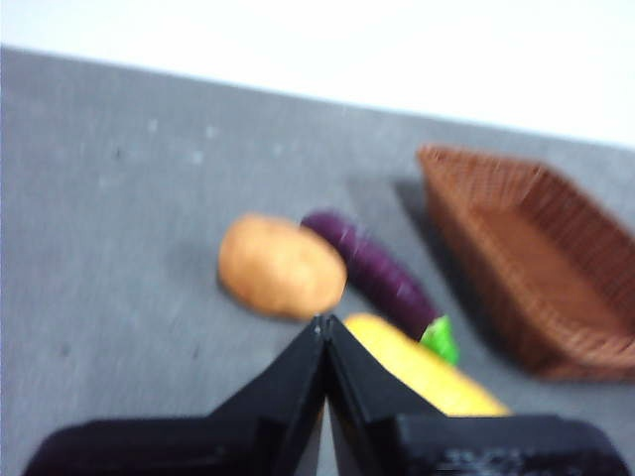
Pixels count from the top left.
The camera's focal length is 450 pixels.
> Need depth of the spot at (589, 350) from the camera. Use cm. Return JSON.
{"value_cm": 27.7}
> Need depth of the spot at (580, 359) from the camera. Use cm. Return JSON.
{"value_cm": 28.4}
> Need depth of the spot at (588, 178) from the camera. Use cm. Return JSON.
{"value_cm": 75.0}
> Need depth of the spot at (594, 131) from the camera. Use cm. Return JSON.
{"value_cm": 91.6}
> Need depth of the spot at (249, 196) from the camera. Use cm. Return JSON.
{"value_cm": 44.5}
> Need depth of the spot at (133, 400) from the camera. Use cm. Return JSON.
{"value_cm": 24.1}
